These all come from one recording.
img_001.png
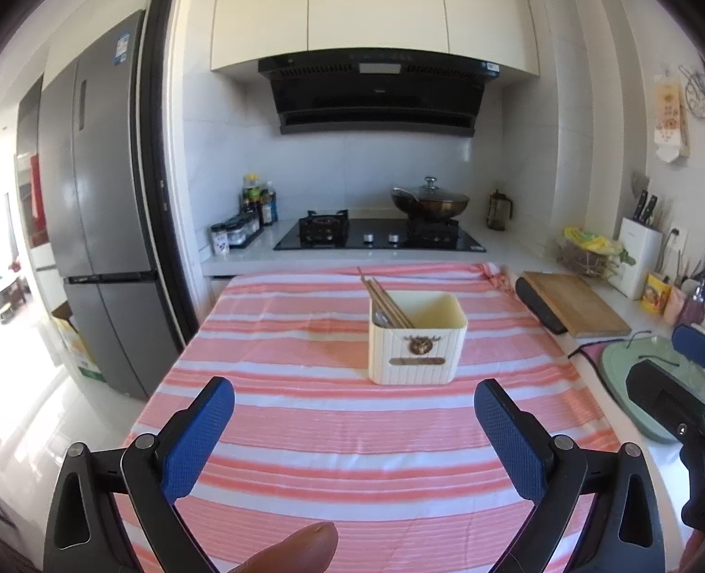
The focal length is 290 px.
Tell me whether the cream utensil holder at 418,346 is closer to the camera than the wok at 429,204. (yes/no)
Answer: Yes
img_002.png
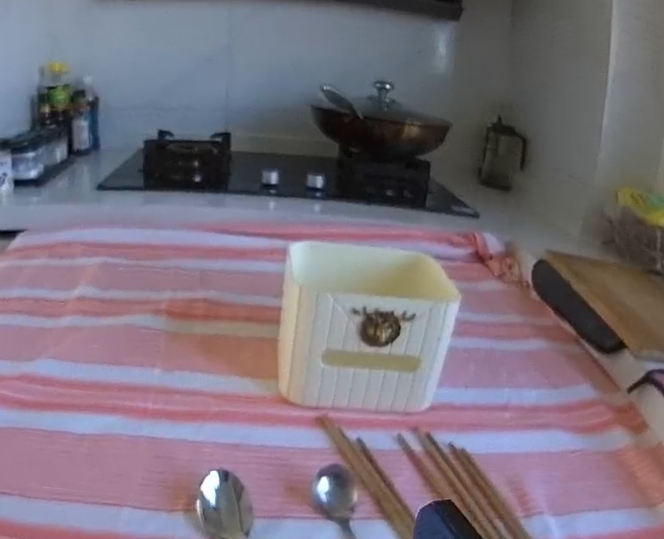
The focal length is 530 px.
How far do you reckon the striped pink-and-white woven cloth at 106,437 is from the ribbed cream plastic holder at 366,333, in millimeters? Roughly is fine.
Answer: 250 millimeters
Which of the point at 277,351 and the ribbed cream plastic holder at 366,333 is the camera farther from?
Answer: The point at 277,351
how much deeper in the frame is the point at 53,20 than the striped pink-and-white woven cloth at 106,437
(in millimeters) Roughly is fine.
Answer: 787 millimeters
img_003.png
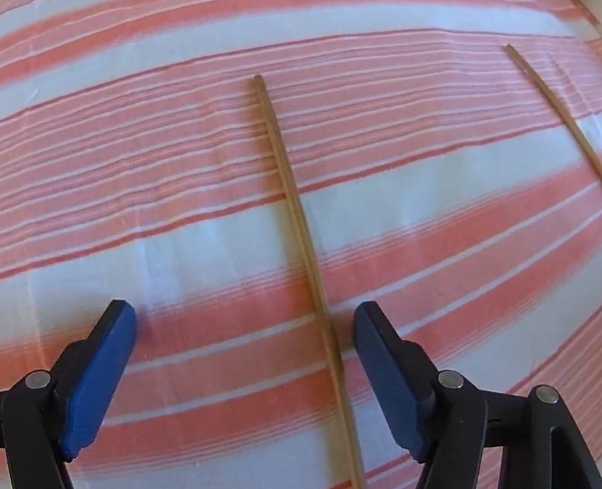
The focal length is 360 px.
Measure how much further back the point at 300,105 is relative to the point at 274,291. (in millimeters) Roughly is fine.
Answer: 27 millimeters
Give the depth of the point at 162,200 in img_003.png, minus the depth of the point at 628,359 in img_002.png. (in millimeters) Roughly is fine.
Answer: -480 millimeters
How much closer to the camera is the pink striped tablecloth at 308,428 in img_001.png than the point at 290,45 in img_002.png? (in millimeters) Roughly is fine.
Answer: 941 millimeters
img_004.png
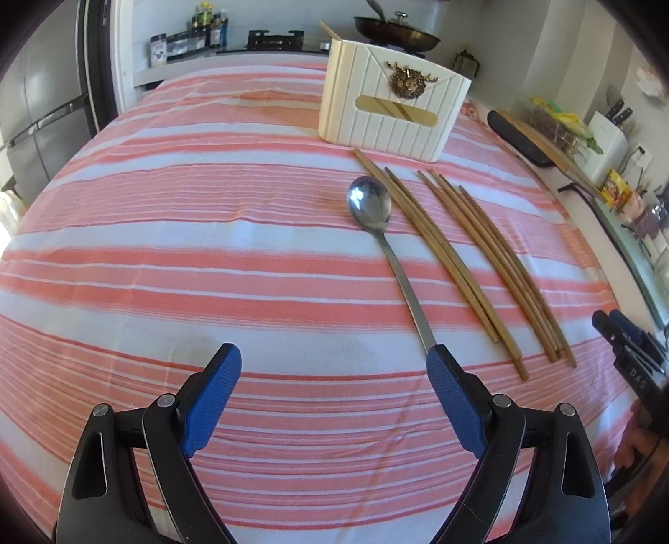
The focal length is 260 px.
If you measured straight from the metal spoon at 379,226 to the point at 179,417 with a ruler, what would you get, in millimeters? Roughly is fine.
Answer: 175 millimeters
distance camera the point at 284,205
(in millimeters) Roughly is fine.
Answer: 196 millimeters
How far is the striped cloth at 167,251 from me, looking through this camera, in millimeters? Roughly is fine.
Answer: 153 millimeters
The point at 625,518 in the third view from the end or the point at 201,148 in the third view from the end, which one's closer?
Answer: The point at 625,518 in the third view from the end
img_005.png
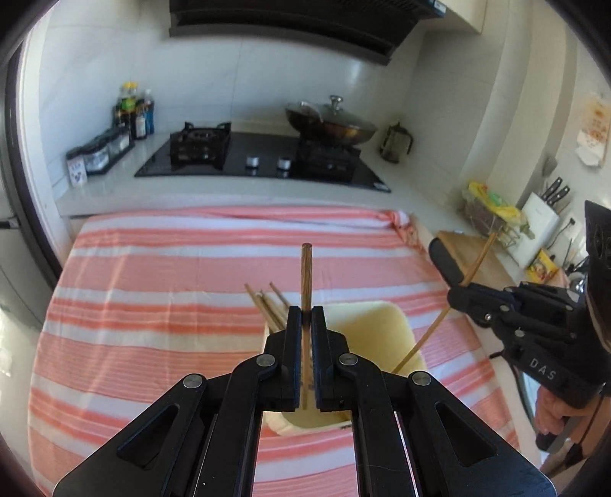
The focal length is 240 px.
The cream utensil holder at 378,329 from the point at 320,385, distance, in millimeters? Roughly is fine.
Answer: 228 millimeters
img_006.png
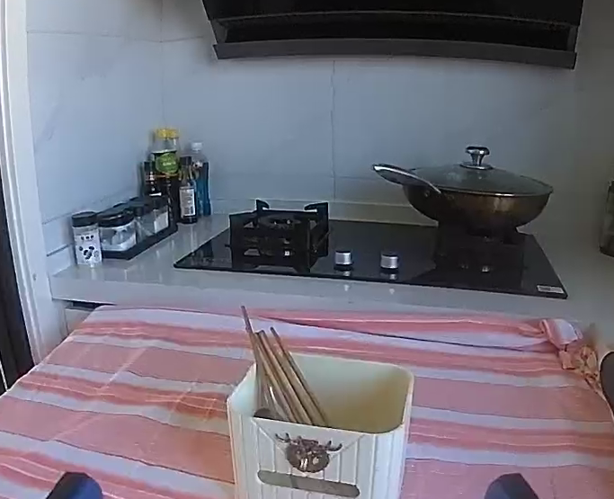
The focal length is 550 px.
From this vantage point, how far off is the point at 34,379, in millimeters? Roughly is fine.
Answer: 758 millimeters
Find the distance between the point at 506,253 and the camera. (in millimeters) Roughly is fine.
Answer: 1061 millimeters
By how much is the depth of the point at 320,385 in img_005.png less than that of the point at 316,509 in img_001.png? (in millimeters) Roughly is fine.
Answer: 213 millimeters
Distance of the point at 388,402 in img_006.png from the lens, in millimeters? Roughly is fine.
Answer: 540 millimeters
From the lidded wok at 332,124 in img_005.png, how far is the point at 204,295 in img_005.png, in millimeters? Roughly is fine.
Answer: 546 millimeters
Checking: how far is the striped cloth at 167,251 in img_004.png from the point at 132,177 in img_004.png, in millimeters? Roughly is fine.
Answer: 134 millimeters
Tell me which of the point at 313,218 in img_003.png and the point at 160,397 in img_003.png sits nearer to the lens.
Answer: The point at 160,397 in img_003.png
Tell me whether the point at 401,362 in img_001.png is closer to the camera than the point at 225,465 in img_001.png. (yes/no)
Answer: No
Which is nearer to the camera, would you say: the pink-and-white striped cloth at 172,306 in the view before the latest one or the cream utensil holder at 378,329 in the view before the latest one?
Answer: The cream utensil holder
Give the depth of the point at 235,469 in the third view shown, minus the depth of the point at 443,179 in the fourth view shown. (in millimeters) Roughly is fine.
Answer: -162 millimeters
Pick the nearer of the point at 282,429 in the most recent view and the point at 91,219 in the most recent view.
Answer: The point at 282,429 in the most recent view
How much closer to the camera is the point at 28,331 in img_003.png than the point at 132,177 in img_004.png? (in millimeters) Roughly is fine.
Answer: 92 millimeters
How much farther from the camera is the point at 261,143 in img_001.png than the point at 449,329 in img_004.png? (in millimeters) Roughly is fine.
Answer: 1097 millimeters
